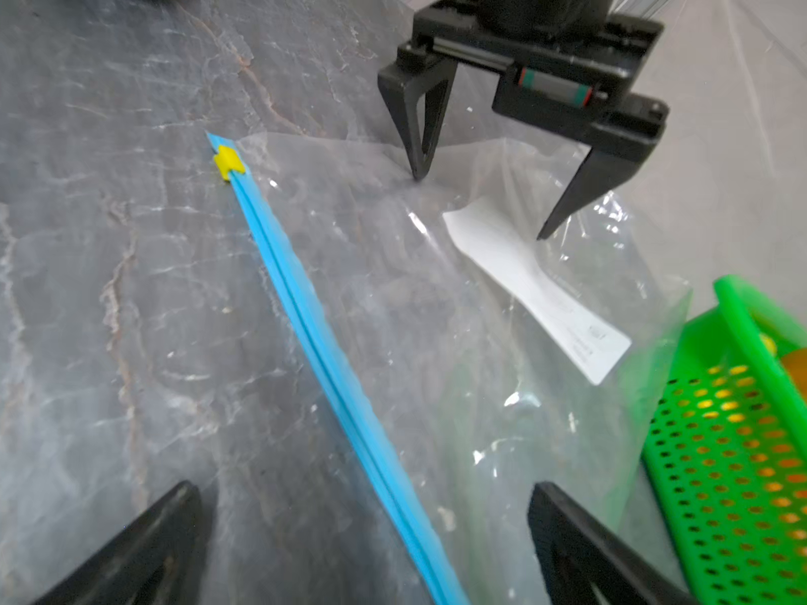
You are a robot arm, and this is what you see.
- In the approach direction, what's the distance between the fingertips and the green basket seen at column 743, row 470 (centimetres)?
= 8.1
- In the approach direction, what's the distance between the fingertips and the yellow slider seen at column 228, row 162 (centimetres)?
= 11.5
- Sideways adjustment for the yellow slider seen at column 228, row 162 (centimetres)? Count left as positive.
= 7.2
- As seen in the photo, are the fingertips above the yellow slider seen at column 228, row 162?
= no
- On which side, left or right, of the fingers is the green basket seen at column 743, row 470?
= right
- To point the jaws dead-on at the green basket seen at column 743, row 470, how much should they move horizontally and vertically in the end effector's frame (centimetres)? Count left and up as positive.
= (-22.5, -8.9)
